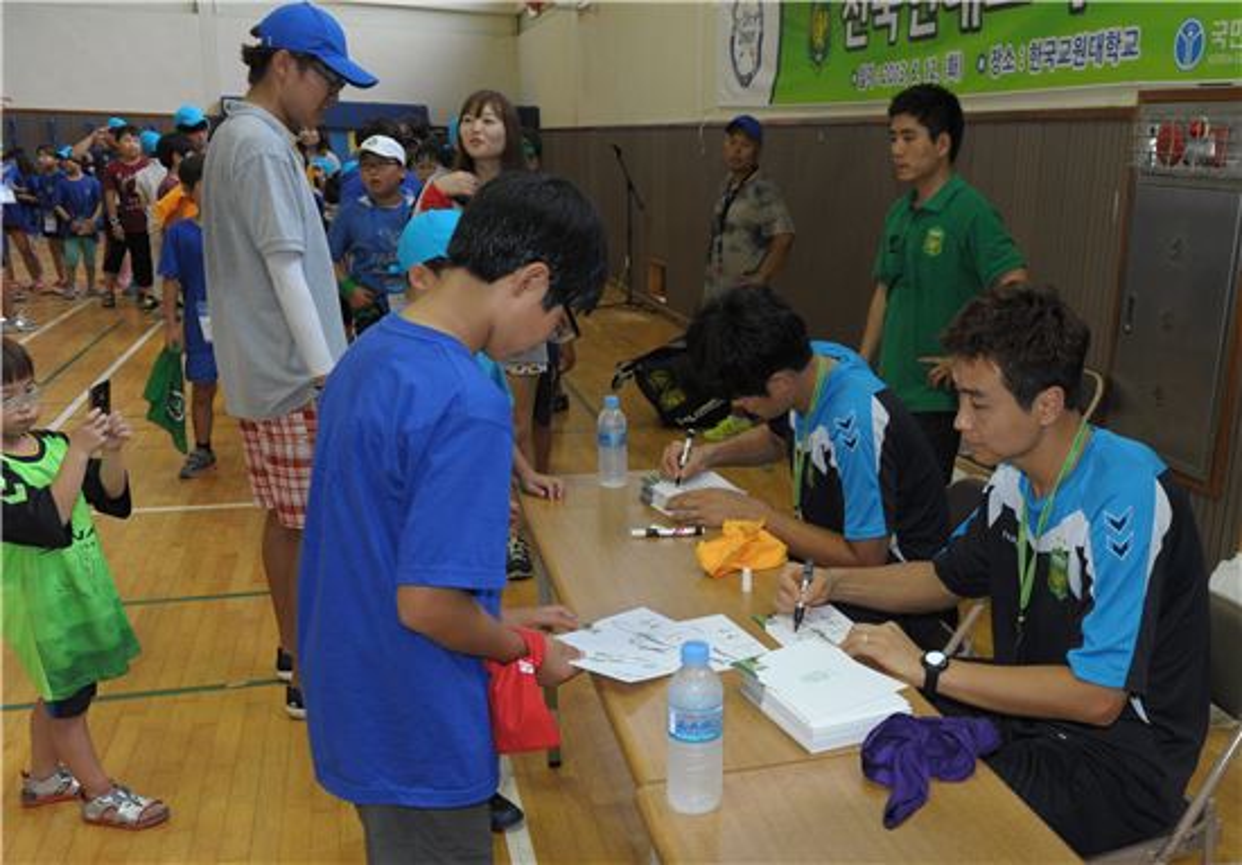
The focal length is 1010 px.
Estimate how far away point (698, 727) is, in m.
1.259
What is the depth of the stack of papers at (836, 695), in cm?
146.2
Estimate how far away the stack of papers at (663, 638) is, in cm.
166.1
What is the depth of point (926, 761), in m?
1.317
